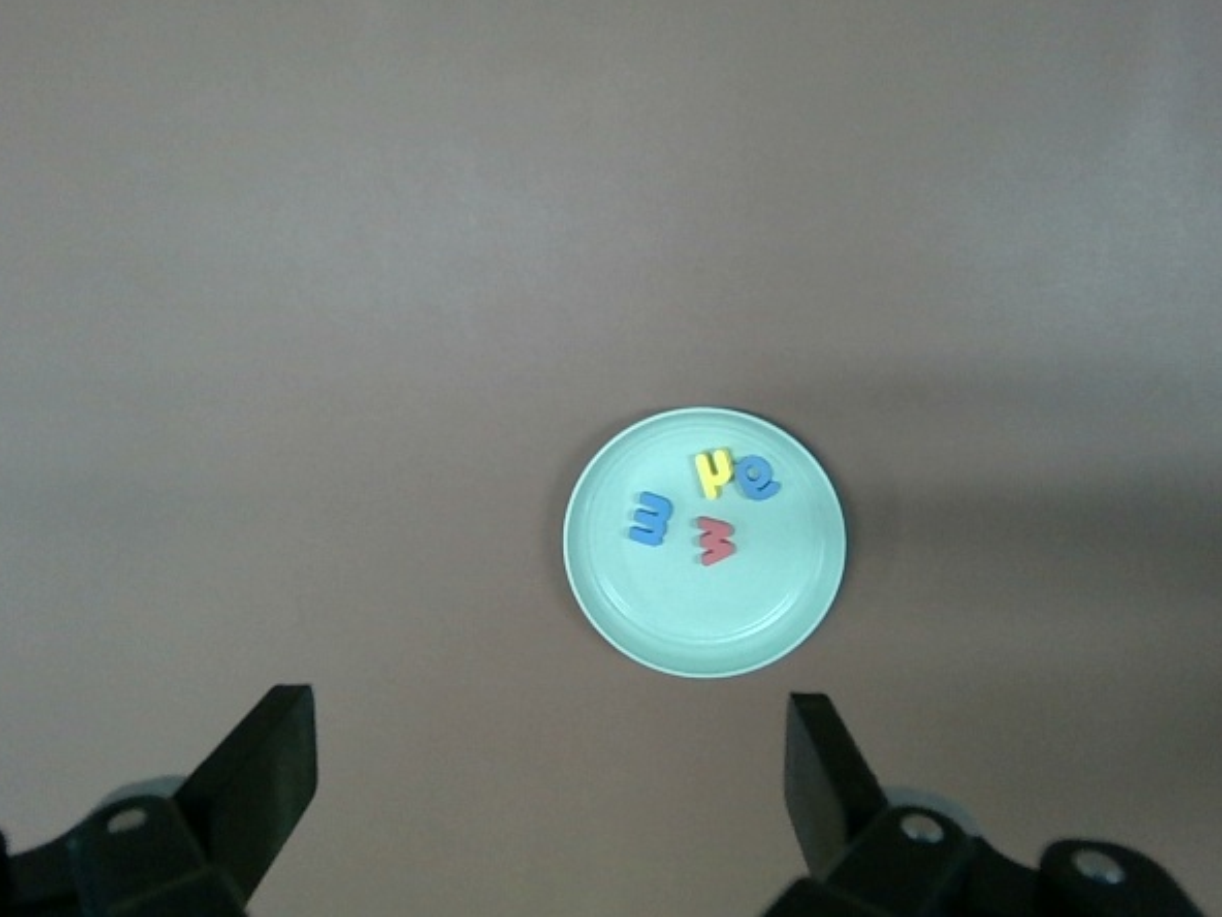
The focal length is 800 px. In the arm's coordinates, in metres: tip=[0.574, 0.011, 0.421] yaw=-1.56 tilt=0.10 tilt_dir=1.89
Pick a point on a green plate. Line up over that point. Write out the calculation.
Green plate: pixel (804, 608)
Where the gripper would land: (647, 446)
Gap right in the picture ≈ 0.111 m
Gap up in the picture ≈ -0.117 m
Picture right, in the arm's axes = (cos(yaw), sin(yaw)) = (cos(-1.56), sin(-1.56)) = (0.011, -1.000)
Picture up, in the arm's axes = (-sin(yaw), cos(yaw)) = (1.000, 0.011)
Move = gap right × picture right + gap up × picture up = 0.111 × (0.011, -1.000) + (-0.117) × (1.000, 0.011) = (-0.116, -0.112) m
Goal = tip + move = (0.574, 0.011) + (-0.116, -0.112) = (0.458, -0.101) m
Distance to move = √((-0.116)² + (-0.112)²) = 0.161 m
Lined up before moving (within 0.02 m)? 0.161 ≥ 0.02, so no
